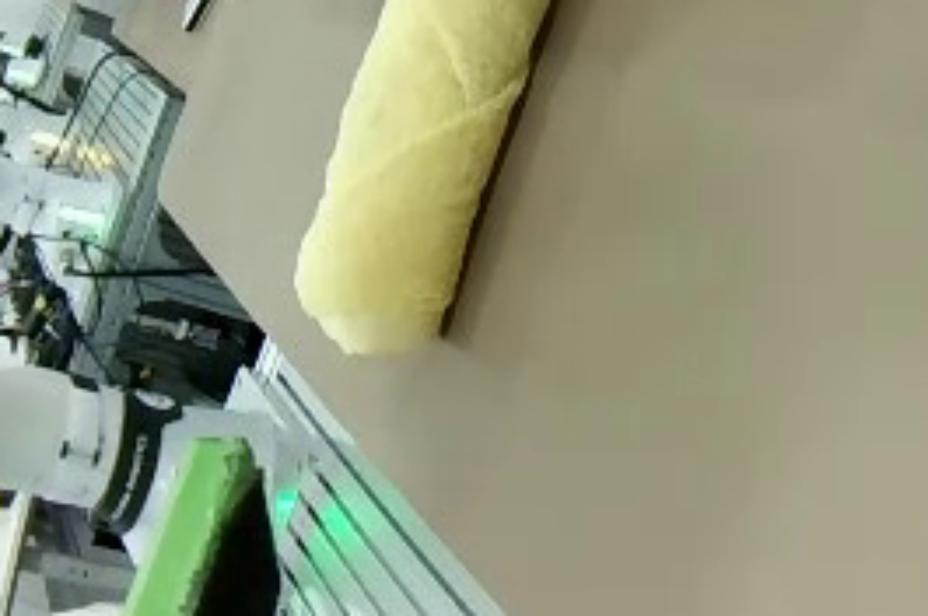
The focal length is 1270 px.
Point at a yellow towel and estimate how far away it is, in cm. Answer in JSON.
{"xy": [449, 54], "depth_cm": 59.1}
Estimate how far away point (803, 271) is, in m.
0.427
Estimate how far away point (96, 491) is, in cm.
99.2
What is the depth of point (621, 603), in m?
0.440
